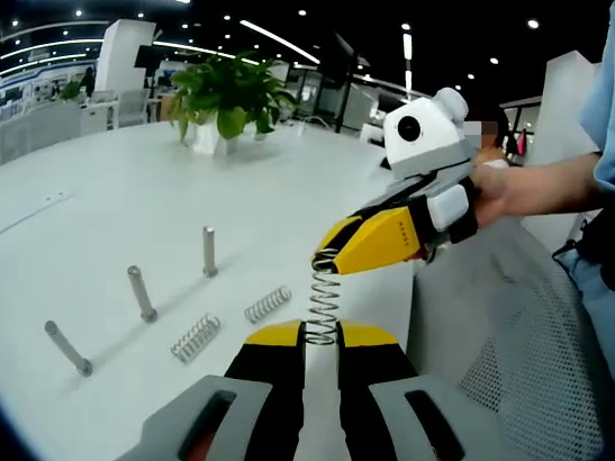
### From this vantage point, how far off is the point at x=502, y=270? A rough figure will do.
Maybe 8 in.

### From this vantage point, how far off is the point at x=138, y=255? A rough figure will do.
Maybe 9 in.

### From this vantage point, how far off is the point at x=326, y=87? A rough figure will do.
Maybe 198 in.

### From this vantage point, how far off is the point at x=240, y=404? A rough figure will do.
Maybe 2 in.

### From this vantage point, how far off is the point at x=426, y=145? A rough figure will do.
Maybe 7 in.

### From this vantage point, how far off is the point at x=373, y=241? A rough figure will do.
Maybe 5 in.

